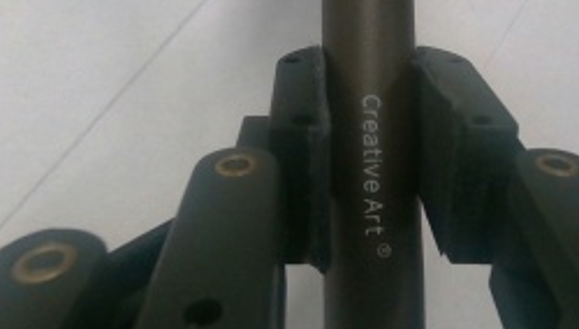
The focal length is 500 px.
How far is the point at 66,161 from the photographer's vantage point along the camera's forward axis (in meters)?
0.156

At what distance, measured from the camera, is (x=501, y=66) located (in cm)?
17.2

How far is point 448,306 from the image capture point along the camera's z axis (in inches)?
6.01

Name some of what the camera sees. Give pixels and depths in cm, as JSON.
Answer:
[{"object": "handle", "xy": [371, 93], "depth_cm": 9.7}]

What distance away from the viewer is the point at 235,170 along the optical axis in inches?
3.21

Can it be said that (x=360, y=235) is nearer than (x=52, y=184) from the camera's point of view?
Yes

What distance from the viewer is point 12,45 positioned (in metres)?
0.163

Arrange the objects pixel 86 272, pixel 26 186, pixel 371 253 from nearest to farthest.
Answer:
1. pixel 86 272
2. pixel 371 253
3. pixel 26 186

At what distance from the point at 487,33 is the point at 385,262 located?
11.5 centimetres

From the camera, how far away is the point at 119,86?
16.2 cm

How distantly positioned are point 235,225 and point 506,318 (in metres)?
0.046

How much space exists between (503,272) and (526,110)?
0.354 ft

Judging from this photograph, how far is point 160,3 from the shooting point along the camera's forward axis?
0.556ft

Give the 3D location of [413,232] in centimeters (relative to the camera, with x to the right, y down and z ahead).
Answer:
(2.5, 1.4, 9.9)

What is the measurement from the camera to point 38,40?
0.538ft

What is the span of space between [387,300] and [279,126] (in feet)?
0.133

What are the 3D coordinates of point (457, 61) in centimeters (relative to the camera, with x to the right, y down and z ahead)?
(3.6, -2.2, 10.3)

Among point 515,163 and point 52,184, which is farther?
point 52,184
